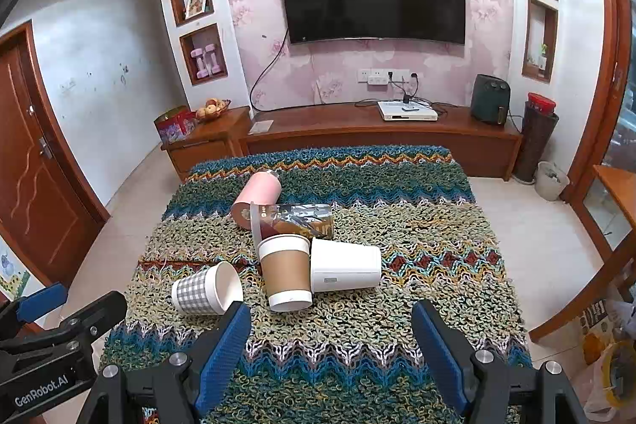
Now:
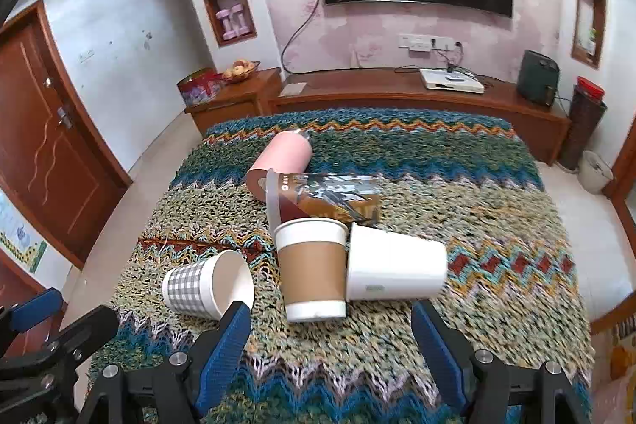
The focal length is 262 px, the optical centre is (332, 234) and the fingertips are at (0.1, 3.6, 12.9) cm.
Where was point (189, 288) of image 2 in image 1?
[196, 289]
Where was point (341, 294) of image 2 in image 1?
[307, 287]
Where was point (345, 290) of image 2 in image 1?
[310, 284]
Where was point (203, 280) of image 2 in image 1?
[208, 282]
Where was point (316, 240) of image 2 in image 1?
[288, 249]
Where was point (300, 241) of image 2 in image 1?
[276, 250]
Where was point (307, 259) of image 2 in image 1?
[282, 263]
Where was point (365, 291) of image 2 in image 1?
[324, 282]
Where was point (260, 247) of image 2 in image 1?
[245, 262]
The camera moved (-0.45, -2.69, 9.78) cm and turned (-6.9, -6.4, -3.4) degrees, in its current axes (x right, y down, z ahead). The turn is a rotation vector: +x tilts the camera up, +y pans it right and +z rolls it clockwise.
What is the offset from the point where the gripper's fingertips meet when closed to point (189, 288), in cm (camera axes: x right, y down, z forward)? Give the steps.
Match in image 1: (196, 289)
Lens distortion: large, but it mostly cancels out here
With the camera's turn undone = (196, 289) rotated by (6.9, 6.4, 3.4) degrees = (231, 248)
Parallax in x = 231 - 189 = 42 px
Pixels from centre = 231 - 332 = -101 px
Depth = (focal length * move right - pixels from centre * move ahead) / parallax = (262 * (-0.45) - (-101) * 9.78) / 42 = (-117.9 - (-987.78)) / 42 = 869.88 / 42 = 20.7 cm
Right of the camera ~ -12.8 cm
Down from the camera ~ 4.8 cm
Offset = (right, down, depth) - fingertips = (-12.8, 4.8, 20.7) - (0.1, 3.6, 12.9) = (-12.9, 1.2, 7.8) cm
Between the fingers? no
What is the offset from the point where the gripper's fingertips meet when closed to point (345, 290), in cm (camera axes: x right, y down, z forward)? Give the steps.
Match in image 1: (310, 284)
Lens distortion: small
With the camera's turn undone = (310, 284) rotated by (6.9, 6.4, 3.4) degrees = (338, 251)
Parallax in y = 251 - 290 = -39 px
Pixels from centre = 251 - 234 = 17 px
Depth = (focal length * move down - pixels from centre * move ahead) / parallax = (262 * (-2.69) - 17 * 9.78) / (-39) = (-704.78 - 166.26) / (-39) = -871.04 / (-39) = 22.3 cm
Right of the camera = (x - centre x) * depth / focal length = (345 - 332) * 22.3 / 262 = 1.1 cm
Down from the camera = (y - centre y) * depth / focal length = (290 - 234) * 22.3 / 262 = 4.8 cm
Offset = (right, down, depth) - fingertips = (1.1, 4.8, 22.3) - (0.1, 3.6, 12.9) = (1.0, 1.2, 9.4) cm
Between the fingers? no
